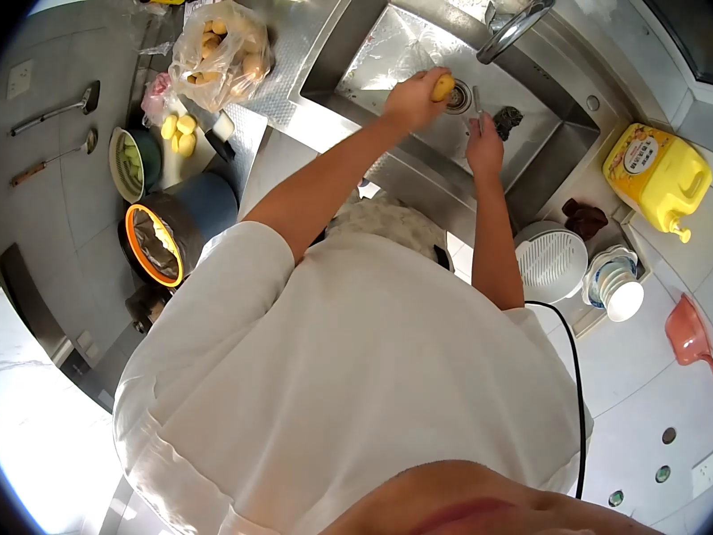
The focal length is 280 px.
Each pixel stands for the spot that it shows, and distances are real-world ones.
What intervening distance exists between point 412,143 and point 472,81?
0.850 ft

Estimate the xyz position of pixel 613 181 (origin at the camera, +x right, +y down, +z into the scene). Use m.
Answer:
(0.567, -0.190, 0.384)

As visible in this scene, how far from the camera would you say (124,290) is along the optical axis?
0.93 meters

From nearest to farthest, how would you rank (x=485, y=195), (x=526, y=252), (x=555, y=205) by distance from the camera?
(x=485, y=195), (x=555, y=205), (x=526, y=252)

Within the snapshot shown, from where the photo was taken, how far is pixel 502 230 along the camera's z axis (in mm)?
443

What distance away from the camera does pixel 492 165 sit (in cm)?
43.7

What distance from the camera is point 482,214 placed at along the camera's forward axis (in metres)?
0.46

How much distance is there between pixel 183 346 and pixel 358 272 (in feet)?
0.71

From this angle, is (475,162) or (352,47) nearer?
(475,162)

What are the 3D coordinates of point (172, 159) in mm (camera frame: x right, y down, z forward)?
(-600, -341, 694)

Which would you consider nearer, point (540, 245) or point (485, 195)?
point (485, 195)

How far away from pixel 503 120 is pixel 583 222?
1.127 ft

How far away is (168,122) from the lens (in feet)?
1.93

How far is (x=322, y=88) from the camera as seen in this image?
1.976 ft

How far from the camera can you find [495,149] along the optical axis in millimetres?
431

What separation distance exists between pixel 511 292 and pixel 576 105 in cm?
47.6

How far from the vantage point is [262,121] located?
0.59 m

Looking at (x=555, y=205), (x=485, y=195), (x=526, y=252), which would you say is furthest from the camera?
(x=526, y=252)

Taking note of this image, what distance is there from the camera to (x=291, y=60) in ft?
1.59

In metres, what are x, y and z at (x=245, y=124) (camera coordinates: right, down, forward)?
(-0.291, -0.366, 0.599)

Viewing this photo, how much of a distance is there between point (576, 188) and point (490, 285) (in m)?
0.37

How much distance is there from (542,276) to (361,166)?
1.864 ft

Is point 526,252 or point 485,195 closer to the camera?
point 485,195
